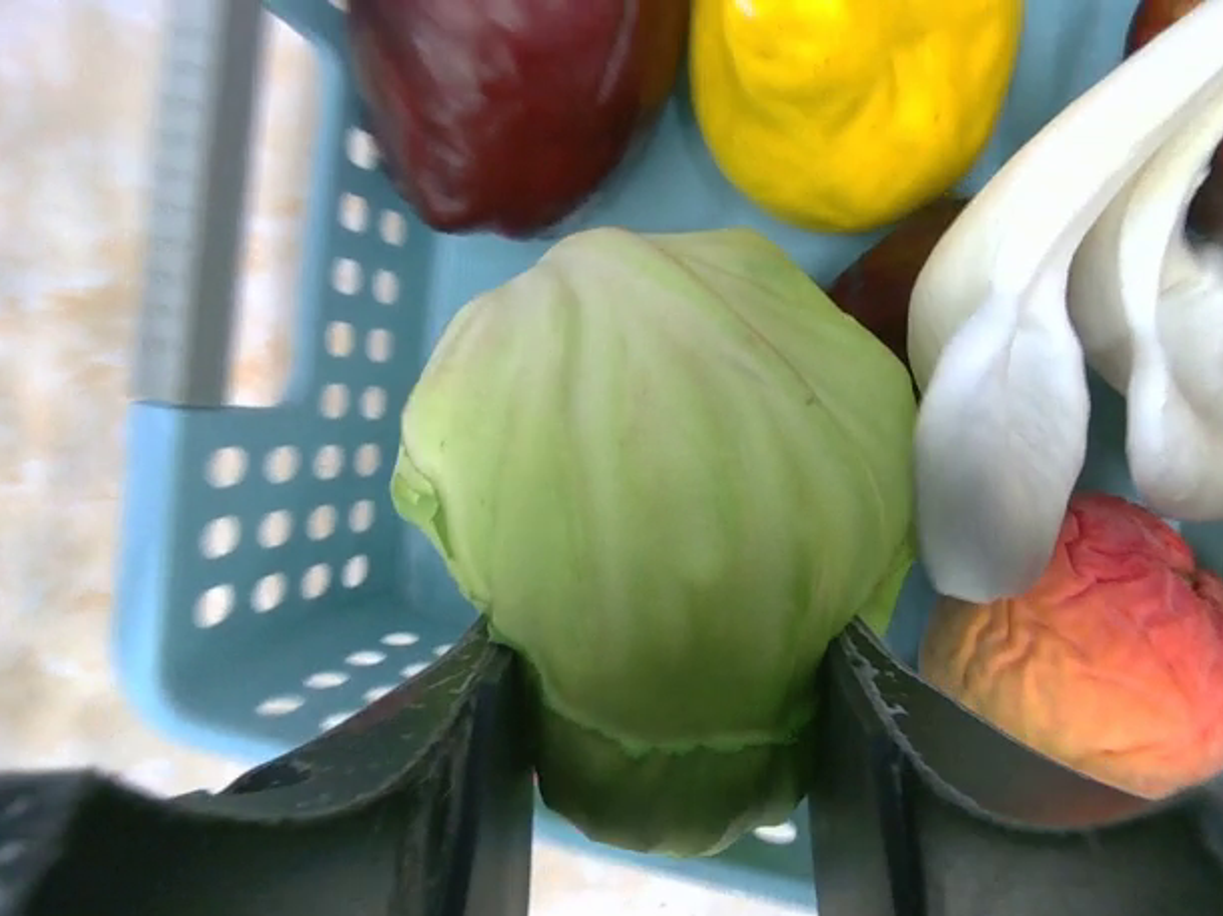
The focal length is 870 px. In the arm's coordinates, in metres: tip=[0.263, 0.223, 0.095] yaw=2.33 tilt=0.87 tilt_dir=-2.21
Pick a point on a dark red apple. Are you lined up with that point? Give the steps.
Dark red apple: pixel (518, 89)
Where the gripper would land if it went straight down: (681, 606)
Offset right in the image ≈ -0.034 m
Offset up in the image ≈ 0.094 m
Image right, in the arm's axes = (cos(yaw), sin(yaw)) = (cos(2.33), sin(2.33)) = (-0.688, 0.725)
Image up, in the arm's axes = (-sin(yaw), cos(yaw)) = (-0.725, -0.688)
Move = offset right × image right + offset up × image up = -0.034 × (-0.688, 0.725) + 0.094 × (-0.725, -0.688) = (-0.045, -0.089) m
Target = tip + move = (0.263, 0.223) + (-0.045, -0.089) = (0.218, 0.134) m
Length of the move = √((-0.045)² + (-0.089)²) = 0.100 m
Lined up (within 0.02 m)? 0.100 ≥ 0.02, so no
